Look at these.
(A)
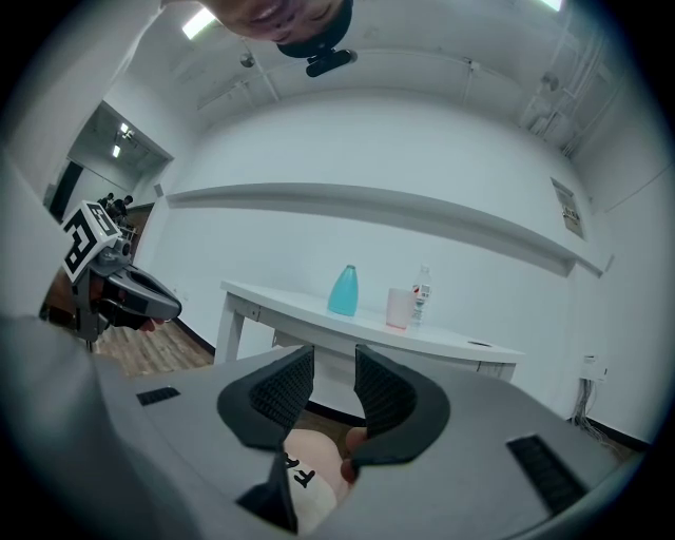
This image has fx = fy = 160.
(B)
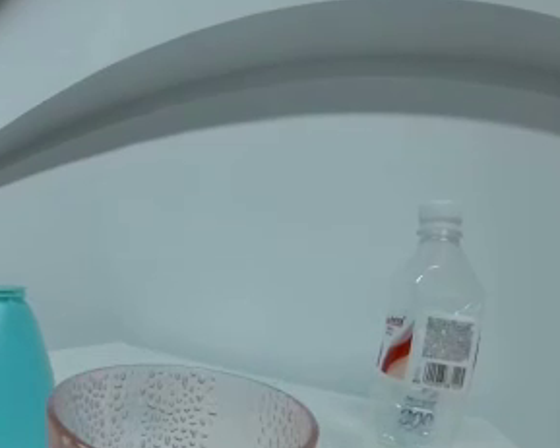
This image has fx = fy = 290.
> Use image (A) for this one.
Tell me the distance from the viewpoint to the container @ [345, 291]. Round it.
Somewhere near 43 centimeters.
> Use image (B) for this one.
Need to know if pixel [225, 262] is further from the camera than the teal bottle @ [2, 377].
Yep.
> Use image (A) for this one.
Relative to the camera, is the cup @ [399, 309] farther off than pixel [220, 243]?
Nope.
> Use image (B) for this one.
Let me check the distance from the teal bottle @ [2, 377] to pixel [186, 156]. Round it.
My estimate is 72 centimeters.
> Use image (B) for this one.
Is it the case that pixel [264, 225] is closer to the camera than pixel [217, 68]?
Yep.
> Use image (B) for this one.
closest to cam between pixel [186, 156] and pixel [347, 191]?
Closer: pixel [347, 191]
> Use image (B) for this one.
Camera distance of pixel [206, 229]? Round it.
About 69 centimeters.
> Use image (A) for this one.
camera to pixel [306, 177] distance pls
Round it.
Looks like 106 centimeters.
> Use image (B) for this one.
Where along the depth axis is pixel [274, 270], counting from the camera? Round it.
Maybe 63 centimeters.
